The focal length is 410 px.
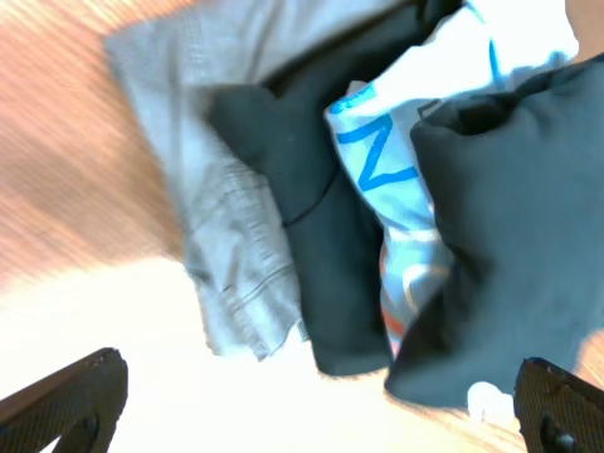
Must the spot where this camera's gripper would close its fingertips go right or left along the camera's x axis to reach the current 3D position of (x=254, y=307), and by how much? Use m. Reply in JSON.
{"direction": "left", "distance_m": 0.032}

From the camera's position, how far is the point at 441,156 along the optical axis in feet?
0.42

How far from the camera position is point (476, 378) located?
0.18 metres

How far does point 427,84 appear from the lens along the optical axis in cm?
17.2

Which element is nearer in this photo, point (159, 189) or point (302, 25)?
point (302, 25)

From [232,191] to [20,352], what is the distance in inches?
6.98

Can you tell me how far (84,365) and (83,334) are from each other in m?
0.23

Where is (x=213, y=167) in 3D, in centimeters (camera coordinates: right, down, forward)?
(-4.9, -3.3, 23.3)

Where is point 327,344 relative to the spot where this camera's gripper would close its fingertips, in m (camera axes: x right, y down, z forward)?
(0.012, 0.040, 0.161)

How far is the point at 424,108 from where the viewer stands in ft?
0.55

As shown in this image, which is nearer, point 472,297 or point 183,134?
point 472,297

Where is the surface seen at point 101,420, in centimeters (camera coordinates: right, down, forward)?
(-4.2, 4.1, 8.8)

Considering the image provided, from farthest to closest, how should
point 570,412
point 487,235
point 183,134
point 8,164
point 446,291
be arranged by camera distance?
point 8,164 → point 183,134 → point 446,291 → point 487,235 → point 570,412

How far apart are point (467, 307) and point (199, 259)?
154 mm

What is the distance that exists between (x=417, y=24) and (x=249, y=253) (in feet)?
0.51

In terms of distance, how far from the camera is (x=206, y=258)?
0.24 m

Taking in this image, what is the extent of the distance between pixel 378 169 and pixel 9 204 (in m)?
0.23

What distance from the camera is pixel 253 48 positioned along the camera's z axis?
0.801 ft

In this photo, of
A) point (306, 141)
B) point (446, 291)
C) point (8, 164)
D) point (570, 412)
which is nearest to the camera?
point (570, 412)

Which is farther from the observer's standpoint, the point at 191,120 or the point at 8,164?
the point at 8,164

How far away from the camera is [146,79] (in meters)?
0.24

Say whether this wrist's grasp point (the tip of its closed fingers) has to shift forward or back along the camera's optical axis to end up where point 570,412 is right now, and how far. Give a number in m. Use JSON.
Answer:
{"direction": "back", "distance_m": 0.023}

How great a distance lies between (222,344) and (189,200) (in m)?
0.11

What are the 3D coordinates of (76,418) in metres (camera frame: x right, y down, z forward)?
(-0.043, 0.037, 0.080)

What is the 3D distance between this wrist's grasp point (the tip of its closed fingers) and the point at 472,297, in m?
0.08

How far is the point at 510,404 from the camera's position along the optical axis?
0.19m

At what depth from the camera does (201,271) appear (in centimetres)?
25.9
